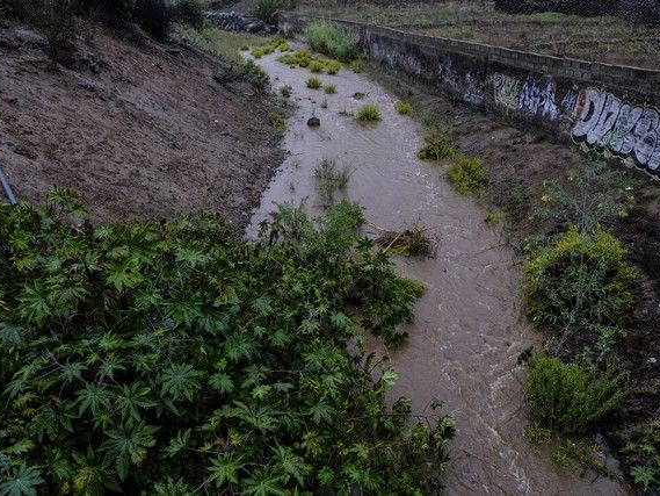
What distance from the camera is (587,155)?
984 cm

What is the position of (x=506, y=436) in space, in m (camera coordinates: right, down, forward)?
(1.73, 1.85, 4.84)

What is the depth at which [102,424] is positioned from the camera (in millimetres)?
2734

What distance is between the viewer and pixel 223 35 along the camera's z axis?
30.8m

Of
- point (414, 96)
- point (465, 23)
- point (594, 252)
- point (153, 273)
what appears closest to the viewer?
point (153, 273)

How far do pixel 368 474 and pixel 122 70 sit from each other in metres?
10.7

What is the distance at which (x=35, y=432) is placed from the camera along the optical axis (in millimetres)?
2604

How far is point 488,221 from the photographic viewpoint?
29.7ft

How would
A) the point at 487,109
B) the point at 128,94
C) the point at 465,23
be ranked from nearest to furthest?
the point at 128,94 → the point at 487,109 → the point at 465,23

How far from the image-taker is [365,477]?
128 inches

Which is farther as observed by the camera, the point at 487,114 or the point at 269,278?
the point at 487,114

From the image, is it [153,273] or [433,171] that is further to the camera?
[433,171]

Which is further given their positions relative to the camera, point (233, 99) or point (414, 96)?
point (414, 96)

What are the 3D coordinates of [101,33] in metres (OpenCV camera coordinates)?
(-5.61, -5.27, 12.24)

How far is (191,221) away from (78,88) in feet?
18.0

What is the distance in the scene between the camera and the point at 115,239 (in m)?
3.43

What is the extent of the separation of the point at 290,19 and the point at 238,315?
32.6 metres

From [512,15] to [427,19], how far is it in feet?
14.7

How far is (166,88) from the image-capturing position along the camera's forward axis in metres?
11.8

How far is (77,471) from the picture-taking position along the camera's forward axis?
2553 millimetres

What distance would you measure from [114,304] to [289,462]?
150cm

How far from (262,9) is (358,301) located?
35450 millimetres

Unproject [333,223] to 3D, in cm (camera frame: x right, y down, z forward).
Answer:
(5, -36, 727)
